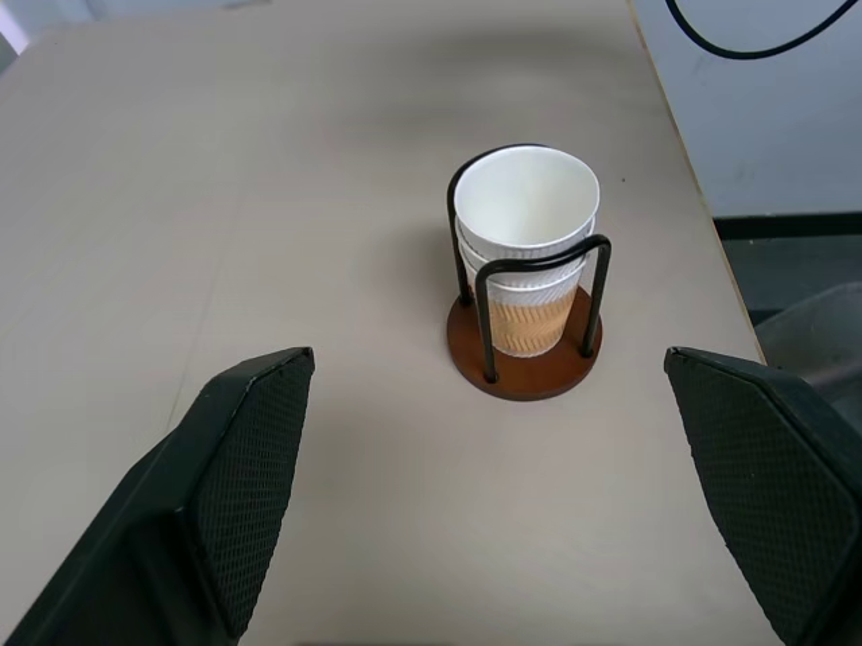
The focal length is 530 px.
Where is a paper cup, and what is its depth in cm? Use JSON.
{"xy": [525, 198], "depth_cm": 29.5}
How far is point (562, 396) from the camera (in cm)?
32.6
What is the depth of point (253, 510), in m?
0.074
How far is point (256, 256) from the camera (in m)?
0.420
